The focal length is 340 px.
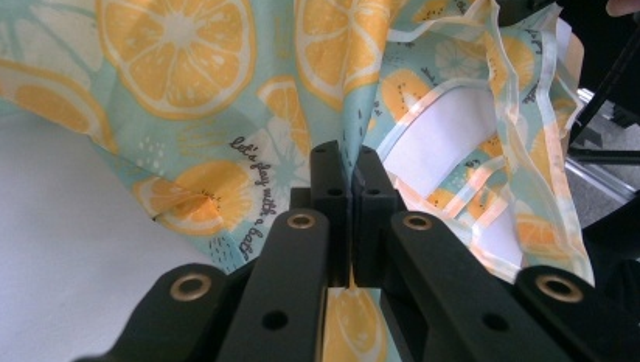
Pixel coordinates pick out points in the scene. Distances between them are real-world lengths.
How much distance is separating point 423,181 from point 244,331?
0.539ft

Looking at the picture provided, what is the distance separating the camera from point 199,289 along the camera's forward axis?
0.200 ft

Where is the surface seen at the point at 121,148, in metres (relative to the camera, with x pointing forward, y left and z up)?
(0.154, 0.091, 0.015)

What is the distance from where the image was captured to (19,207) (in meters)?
0.141

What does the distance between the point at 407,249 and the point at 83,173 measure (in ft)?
0.509

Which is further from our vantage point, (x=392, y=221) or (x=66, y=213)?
(x=66, y=213)

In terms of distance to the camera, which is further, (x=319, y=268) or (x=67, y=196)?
(x=67, y=196)

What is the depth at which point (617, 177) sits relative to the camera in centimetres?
125.5

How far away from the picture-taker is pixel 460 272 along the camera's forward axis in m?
0.061

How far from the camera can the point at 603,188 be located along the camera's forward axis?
47.91 inches

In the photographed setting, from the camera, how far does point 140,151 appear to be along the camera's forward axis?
0.153m

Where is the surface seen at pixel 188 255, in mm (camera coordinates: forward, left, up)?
(147, 58, -33)

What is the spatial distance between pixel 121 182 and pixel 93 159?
19mm

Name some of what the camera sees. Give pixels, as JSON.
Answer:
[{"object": "cloth", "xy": [180, 86]}]

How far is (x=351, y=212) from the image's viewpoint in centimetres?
8.9

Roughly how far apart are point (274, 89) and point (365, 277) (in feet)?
0.351

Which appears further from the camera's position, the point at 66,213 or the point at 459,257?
the point at 66,213

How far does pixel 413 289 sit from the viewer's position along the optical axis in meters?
0.064
